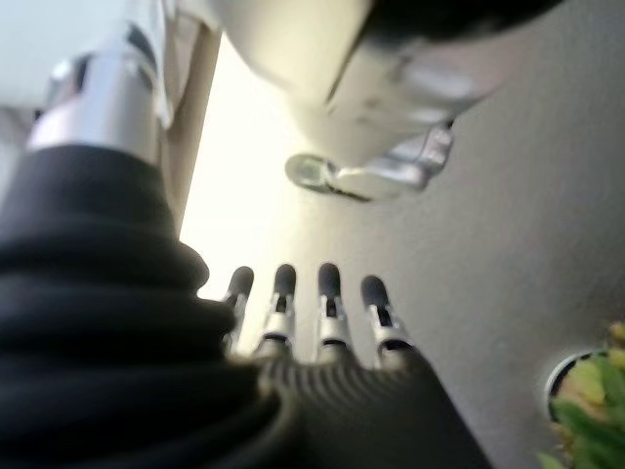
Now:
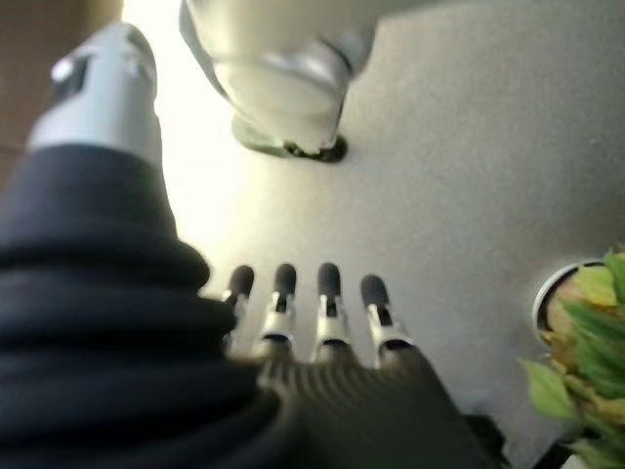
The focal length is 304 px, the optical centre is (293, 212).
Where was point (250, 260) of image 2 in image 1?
hidden
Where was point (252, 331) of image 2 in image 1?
hidden
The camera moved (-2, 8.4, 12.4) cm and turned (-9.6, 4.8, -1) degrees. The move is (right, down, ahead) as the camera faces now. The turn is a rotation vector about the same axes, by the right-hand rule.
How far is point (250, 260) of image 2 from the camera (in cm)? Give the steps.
In image 1: hidden, so can't triangulate
Depth by eye ≈ 47.4 cm
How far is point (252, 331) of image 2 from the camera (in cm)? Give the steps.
In image 1: hidden, so can't triangulate
Depth by eye ≈ 49.8 cm
